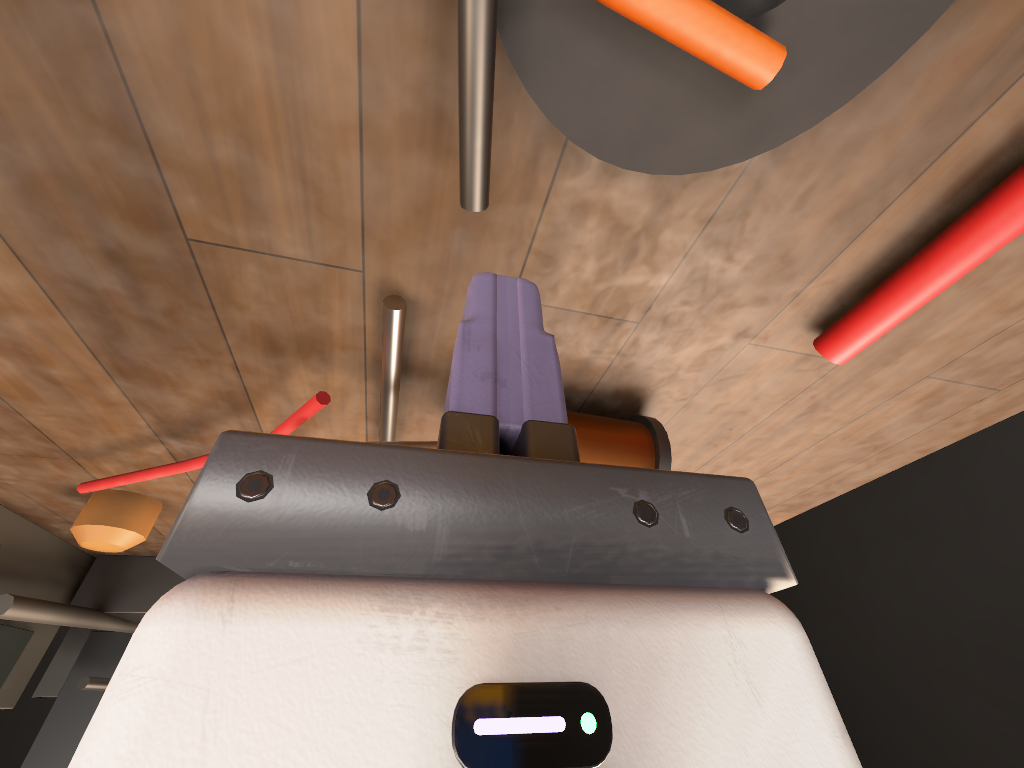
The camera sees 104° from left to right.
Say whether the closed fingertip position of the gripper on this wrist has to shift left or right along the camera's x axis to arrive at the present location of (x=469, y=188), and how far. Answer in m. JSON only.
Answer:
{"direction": "left", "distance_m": 0.022}

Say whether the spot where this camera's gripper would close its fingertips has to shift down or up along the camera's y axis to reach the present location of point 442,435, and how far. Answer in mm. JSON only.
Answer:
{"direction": "down", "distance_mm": 29}

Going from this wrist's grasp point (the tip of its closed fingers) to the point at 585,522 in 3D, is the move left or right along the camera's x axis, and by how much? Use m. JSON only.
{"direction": "right", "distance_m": 0.018}

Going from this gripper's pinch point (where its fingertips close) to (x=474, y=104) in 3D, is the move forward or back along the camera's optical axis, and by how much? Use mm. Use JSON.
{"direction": "forward", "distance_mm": 93}

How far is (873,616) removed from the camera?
81.85 inches

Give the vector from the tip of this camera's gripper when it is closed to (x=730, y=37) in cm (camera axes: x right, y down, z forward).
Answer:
(11.3, -15.0, 6.8)

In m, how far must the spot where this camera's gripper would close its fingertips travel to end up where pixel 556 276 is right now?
0.266

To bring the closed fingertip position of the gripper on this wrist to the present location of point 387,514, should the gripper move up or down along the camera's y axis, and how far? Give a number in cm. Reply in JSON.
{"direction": "down", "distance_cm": 3.9}

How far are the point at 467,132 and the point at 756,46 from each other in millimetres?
153

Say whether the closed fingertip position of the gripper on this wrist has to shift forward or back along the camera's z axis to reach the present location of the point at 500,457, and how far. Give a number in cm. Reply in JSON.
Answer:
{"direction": "back", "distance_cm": 6.0}

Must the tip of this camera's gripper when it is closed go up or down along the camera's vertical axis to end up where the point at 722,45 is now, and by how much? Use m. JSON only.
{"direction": "up", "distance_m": 0.148}

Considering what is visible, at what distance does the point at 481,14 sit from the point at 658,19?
85mm

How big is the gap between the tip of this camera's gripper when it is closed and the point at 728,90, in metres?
0.229

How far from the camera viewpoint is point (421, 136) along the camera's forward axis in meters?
0.281

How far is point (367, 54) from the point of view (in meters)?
0.245

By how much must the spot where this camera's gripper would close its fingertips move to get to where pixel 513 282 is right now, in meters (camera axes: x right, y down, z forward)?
(0.006, -0.009, -0.016)

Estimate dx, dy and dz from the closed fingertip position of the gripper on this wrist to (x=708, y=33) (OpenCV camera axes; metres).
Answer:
(0.102, -0.151, 0.067)

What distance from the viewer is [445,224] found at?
0.333 m

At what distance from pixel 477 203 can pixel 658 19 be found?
131 mm

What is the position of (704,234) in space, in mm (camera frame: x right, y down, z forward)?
(167, -130, 350)
